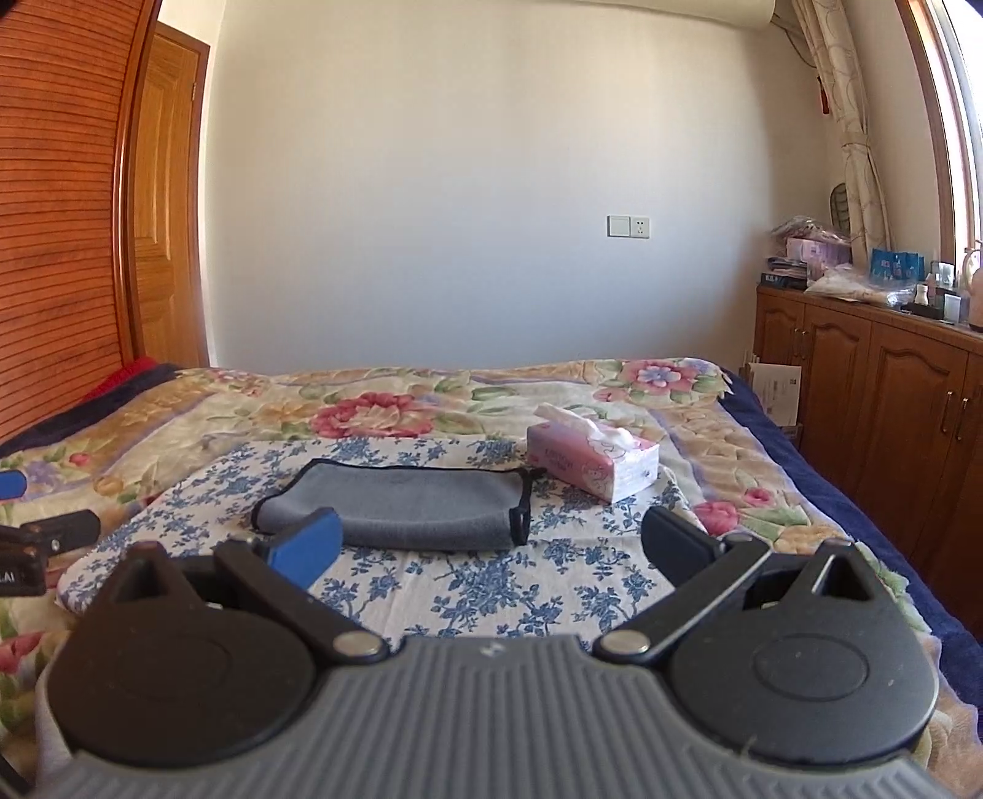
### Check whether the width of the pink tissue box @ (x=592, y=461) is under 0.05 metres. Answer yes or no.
No.

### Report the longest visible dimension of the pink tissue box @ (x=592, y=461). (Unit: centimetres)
That's around 17.7 centimetres.

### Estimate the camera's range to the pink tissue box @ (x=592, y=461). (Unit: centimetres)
Somewhere near 51.5 centimetres.

